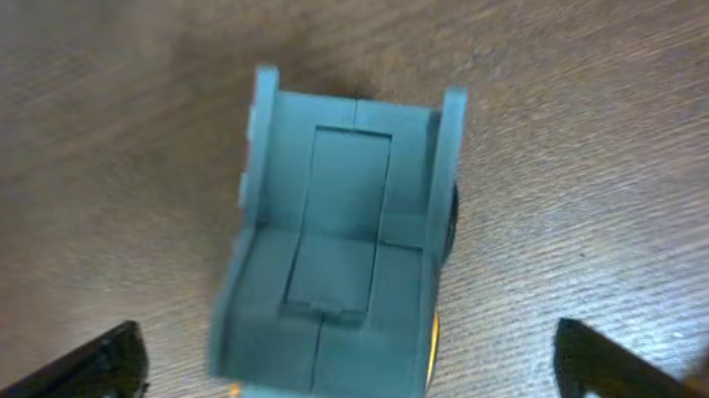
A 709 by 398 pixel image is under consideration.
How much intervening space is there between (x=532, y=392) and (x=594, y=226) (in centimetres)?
6.5

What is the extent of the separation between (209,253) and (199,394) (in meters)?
0.057

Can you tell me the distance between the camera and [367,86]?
0.157 metres

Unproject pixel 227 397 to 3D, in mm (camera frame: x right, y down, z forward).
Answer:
(-50, 78, 166)

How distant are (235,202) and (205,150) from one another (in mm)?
24

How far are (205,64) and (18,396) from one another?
12.8cm

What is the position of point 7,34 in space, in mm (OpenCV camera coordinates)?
(-143, -68, 165)

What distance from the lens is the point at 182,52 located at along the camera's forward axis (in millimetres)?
161

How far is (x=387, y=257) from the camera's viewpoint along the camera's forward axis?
9.5 cm

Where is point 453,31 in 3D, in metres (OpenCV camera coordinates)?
(0.036, -0.061, 0.155)

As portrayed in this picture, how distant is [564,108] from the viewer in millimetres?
153

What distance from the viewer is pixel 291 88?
0.522 feet

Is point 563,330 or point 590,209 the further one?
point 590,209

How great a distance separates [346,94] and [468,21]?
5.1cm

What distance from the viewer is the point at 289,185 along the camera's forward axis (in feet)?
0.319

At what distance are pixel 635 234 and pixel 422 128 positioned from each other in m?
0.107

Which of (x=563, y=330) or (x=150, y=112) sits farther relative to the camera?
(x=150, y=112)

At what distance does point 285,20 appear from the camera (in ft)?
0.519

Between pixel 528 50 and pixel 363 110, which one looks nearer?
pixel 363 110

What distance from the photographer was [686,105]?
0.151m

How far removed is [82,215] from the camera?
167 millimetres
